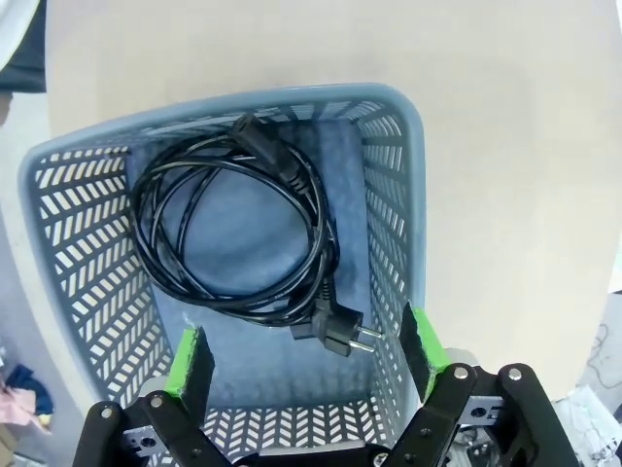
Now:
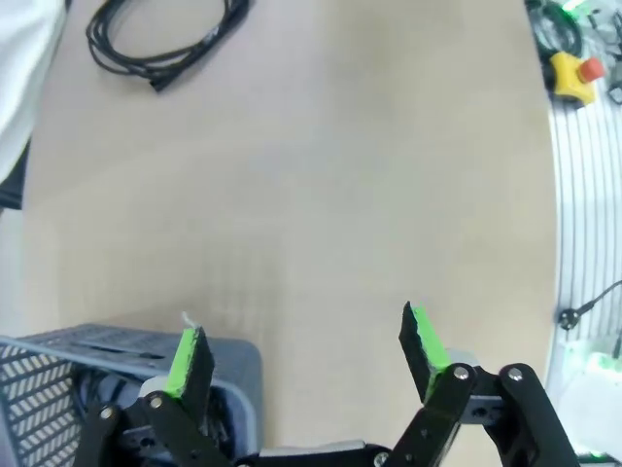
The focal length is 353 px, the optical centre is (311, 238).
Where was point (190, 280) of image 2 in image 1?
[266, 58]
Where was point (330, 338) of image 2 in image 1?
[434, 105]
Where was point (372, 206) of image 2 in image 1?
out of view
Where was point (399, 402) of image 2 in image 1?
[508, 180]
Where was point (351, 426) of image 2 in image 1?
[462, 211]
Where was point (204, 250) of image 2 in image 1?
[280, 23]
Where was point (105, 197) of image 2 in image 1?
out of view
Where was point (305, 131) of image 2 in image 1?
out of view
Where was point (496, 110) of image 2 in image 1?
out of view
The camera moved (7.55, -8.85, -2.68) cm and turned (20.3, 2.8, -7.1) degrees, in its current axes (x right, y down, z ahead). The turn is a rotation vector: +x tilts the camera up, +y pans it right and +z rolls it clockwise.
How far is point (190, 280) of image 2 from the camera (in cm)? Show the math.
Same point in image 1: (266, 58)
Lens distortion: too large to triangulate
Depth by eye ≈ 31.1 cm
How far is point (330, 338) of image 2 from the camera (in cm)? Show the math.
Same point in image 1: (434, 105)
Lens distortion: too large to triangulate
Depth by eye ≈ 31.3 cm
